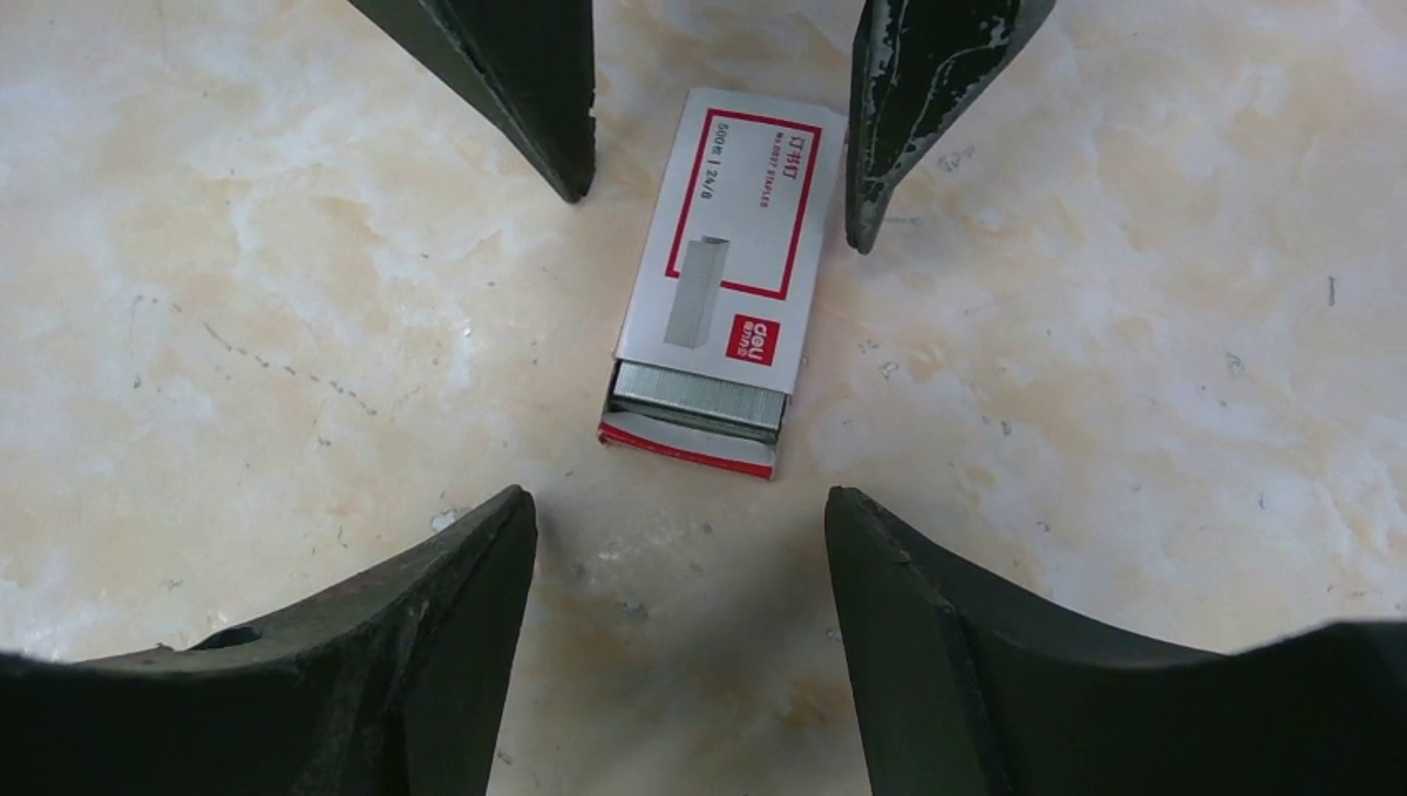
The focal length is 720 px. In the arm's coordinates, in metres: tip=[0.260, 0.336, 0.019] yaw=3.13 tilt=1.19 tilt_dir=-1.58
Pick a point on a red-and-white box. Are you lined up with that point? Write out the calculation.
Red-and-white box: pixel (725, 282)
Where the gripper would land if it went straight down: (685, 506)
Error right in the picture ≈ 0.008 m
Error up in the picture ≈ 0.046 m
Picture right, in the arm's axes = (cos(yaw), sin(yaw)) = (cos(3.13), sin(3.13)) = (-1.000, 0.012)
Picture up, in the arm's axes = (-sin(yaw), cos(yaw)) = (-0.012, -1.000)
Move = error right · picture right + error up · picture up = 0.008 · (-1.000, 0.012) + 0.046 · (-0.012, -1.000) = (-0.009, -0.046) m
Goal = tip + move = (0.260, 0.336) + (-0.009, -0.046) = (0.251, 0.290) m
Length of the move = √((-0.009)² + (-0.046)²) = 0.047 m
Lined up (within 0.02 m)? 0.047 ≥ 0.02, so no
